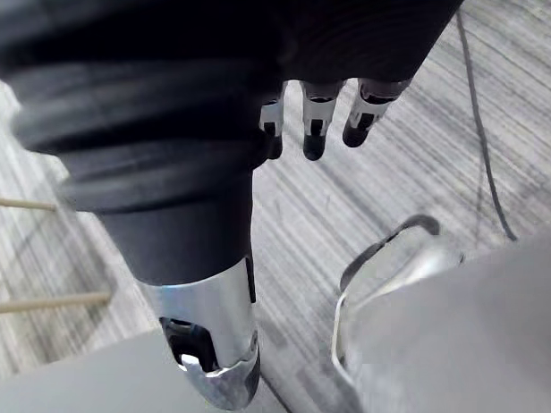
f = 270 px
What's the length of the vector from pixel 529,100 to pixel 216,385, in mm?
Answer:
583
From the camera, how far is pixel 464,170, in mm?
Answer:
447
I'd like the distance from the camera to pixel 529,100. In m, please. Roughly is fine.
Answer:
0.43
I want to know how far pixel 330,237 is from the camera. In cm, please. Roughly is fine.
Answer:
50
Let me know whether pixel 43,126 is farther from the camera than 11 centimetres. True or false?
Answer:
False
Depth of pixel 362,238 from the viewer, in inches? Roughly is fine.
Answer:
19
